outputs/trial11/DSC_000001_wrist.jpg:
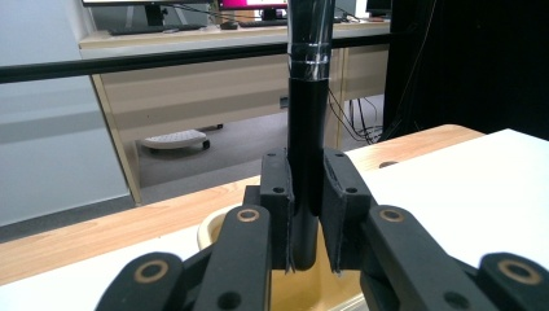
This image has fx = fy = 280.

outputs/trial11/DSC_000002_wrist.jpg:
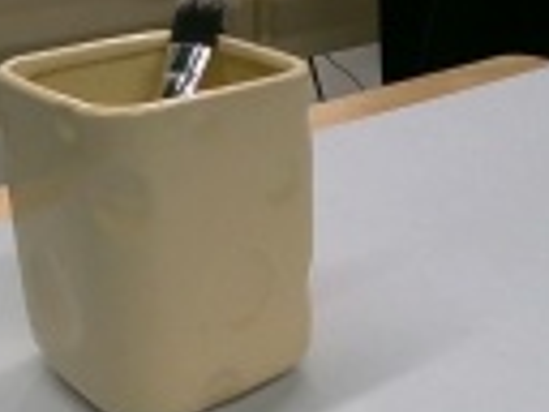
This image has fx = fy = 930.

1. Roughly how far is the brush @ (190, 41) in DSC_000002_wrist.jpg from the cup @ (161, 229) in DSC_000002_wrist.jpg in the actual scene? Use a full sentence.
Taking depth into account, the brush @ (190, 41) in DSC_000002_wrist.jpg and the cup @ (161, 229) in DSC_000002_wrist.jpg are 8.7 cm apart.
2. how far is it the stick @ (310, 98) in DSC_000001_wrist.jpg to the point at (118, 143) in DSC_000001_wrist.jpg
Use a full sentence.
The distance separating the stick @ (310, 98) in DSC_000001_wrist.jpg and the point at (118, 143) in DSC_000001_wrist.jpg is roughly 134.4 cm.
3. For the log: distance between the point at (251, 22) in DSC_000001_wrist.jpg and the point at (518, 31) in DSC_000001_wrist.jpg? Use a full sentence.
The point at (251, 22) in DSC_000001_wrist.jpg and the point at (518, 31) in DSC_000001_wrist.jpg are 114.7 cm apart.
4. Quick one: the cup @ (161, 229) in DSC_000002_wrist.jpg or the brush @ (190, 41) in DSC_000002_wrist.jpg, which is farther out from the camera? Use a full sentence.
Of the brush @ (190, 41) in DSC_000002_wrist.jpg and the cup @ (161, 229) in DSC_000002_wrist.jpg, the camera is farther from the brush.
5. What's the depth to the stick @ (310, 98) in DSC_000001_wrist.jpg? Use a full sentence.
The estimated depth of the stick @ (310, 98) in DSC_000001_wrist.jpg from the camera is 8.4 cm.
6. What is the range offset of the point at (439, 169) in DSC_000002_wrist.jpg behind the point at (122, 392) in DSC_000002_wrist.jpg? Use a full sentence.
Subtracting the depth of the point at (122, 392) in DSC_000002_wrist.jpg from that of the point at (439, 169) in DSC_000002_wrist.jpg gives 22.6 cm.
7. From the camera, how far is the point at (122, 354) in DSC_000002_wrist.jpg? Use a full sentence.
The depth of the point at (122, 354) in DSC_000002_wrist.jpg is 28.2 cm.
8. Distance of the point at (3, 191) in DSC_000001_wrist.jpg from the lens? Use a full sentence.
The camera depth at the point at (3, 191) in DSC_000001_wrist.jpg is 108.5 cm.
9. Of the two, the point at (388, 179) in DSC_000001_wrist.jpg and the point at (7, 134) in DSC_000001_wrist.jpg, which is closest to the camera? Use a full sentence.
Of the point at (388, 179) in DSC_000001_wrist.jpg and the point at (7, 134) in DSC_000001_wrist.jpg, the shallower in depth is the point at (388, 179) in DSC_000001_wrist.jpg.
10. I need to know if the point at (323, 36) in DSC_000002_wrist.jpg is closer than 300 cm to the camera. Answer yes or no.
Yes.
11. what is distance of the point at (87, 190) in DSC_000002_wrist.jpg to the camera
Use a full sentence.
The point at (87, 190) in DSC_000002_wrist.jpg appears at a camera distance of 25.9 cm.
